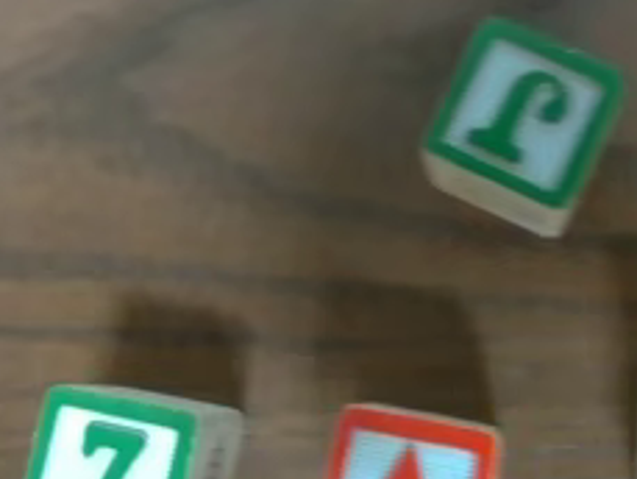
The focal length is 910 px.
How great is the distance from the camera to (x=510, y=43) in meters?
0.168

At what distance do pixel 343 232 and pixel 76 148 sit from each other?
0.212 ft

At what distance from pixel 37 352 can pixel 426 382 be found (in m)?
0.086

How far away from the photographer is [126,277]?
0.681ft

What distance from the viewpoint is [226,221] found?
0.673 feet

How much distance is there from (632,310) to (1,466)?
139 mm

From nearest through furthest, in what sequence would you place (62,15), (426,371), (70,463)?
(70,463)
(426,371)
(62,15)

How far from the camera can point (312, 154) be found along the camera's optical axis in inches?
8.03

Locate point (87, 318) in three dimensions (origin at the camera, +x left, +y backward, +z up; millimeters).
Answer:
(49, -208, -17)

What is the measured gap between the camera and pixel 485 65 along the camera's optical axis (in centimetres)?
16.8

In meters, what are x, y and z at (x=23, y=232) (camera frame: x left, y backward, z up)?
(0.065, -0.214, 0.002)

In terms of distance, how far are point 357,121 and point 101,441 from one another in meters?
0.085

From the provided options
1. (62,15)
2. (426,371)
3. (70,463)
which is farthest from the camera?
(62,15)

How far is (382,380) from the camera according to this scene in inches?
7.56

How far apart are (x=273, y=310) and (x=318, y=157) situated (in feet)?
0.115

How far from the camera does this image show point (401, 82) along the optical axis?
7.99 inches

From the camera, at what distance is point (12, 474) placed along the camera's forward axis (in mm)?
205

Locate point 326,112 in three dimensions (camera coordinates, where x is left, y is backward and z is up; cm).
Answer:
(-0.3, -20.5, 2.8)

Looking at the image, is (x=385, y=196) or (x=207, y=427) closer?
(x=207, y=427)

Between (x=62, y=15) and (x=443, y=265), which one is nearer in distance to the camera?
(x=443, y=265)

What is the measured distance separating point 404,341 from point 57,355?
0.250ft

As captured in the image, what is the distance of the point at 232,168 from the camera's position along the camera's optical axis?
0.680 feet

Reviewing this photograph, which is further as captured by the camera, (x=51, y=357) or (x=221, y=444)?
(x=51, y=357)
